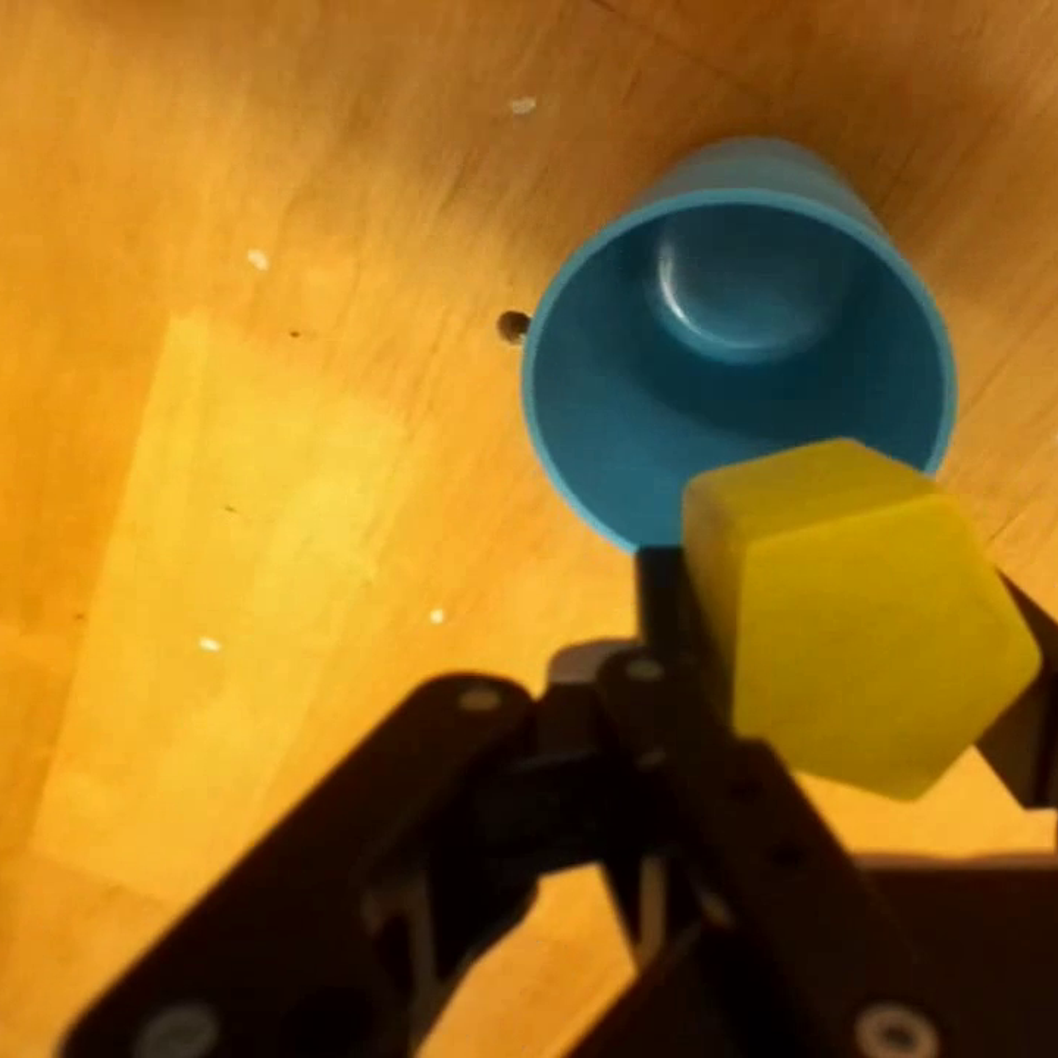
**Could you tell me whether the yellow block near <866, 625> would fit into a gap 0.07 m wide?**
yes

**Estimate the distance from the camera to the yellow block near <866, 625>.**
I'd estimate 0.130 m.

